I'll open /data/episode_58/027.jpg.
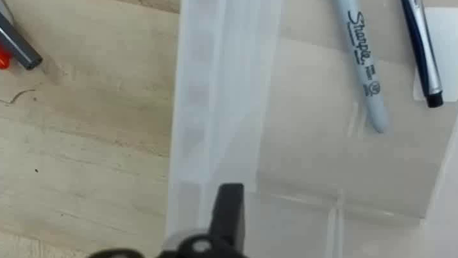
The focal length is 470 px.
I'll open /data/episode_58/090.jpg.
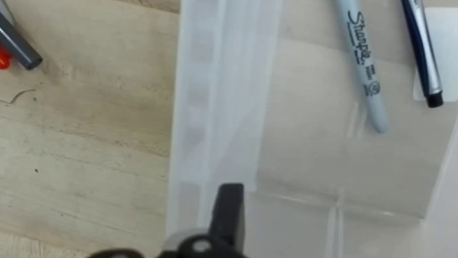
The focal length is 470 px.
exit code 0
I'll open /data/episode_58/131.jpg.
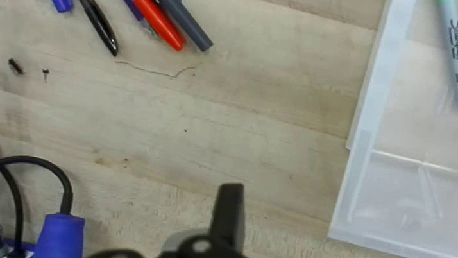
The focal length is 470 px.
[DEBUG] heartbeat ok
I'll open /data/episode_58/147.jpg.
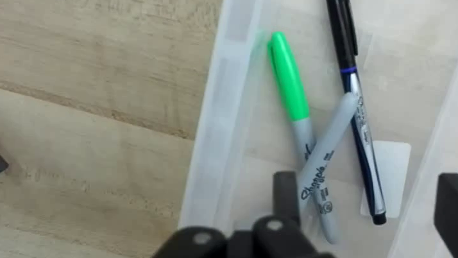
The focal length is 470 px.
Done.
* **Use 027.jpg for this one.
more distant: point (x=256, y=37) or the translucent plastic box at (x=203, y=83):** Point (x=256, y=37).
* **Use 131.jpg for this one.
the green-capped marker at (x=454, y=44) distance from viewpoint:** 0.329 meters.
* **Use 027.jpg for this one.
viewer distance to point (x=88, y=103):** 0.315 meters.
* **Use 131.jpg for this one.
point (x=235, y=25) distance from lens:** 0.385 meters.
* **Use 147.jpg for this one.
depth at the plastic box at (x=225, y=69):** 0.164 meters.
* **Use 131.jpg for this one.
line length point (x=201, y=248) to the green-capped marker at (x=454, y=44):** 0.289 meters.
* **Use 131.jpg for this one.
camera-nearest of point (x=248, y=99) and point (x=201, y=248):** Point (x=201, y=248).
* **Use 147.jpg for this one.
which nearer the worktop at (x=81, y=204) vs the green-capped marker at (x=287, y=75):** The green-capped marker.
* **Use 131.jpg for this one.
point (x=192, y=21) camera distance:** 0.373 meters.
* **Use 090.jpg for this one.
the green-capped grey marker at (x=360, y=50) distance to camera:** 0.246 meters.
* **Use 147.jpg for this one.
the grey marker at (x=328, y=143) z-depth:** 0.271 meters.
